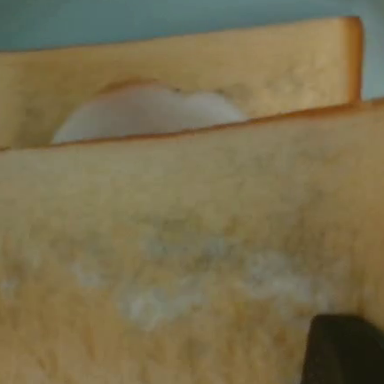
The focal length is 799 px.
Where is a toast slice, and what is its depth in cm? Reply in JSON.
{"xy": [154, 308], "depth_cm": 13.1}
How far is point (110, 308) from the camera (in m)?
0.134
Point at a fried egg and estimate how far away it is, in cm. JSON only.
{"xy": [145, 109], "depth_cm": 20.4}
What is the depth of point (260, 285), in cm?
12.0
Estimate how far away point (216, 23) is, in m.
0.244
